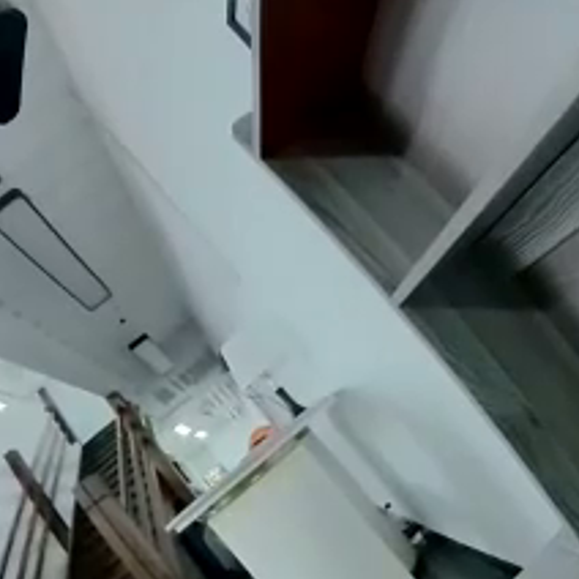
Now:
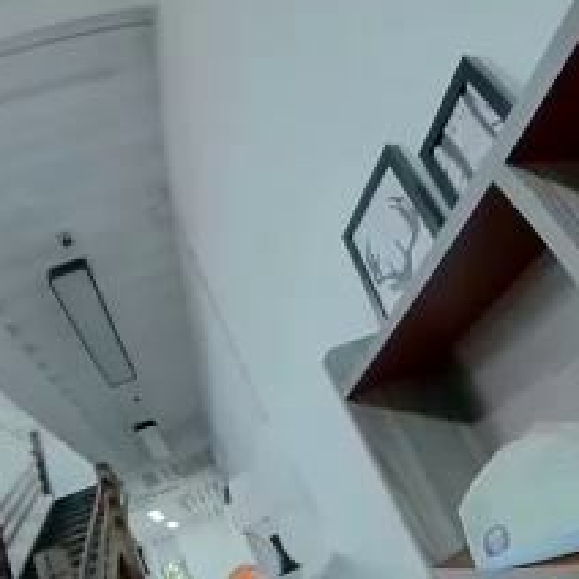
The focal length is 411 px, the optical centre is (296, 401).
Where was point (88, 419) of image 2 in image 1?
[82, 353]
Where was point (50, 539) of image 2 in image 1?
[88, 476]
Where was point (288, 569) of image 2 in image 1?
[296, 414]
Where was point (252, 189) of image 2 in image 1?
[145, 37]
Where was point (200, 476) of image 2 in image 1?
[210, 378]
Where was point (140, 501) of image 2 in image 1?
[162, 419]
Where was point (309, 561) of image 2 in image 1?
[313, 401]
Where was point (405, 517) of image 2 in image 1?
[352, 252]
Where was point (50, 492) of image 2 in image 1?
[76, 440]
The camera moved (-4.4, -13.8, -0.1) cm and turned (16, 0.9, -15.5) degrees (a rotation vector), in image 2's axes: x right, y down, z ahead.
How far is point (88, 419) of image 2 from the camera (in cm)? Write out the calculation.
Match in image 1: (82, 353)
Lens distortion: too large to triangulate
Depth by eye ≈ 369.4 cm
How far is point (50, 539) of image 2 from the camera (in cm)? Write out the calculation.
Match in image 1: (88, 476)
Lens distortion: too large to triangulate
Depth by eye ≈ 466.8 cm
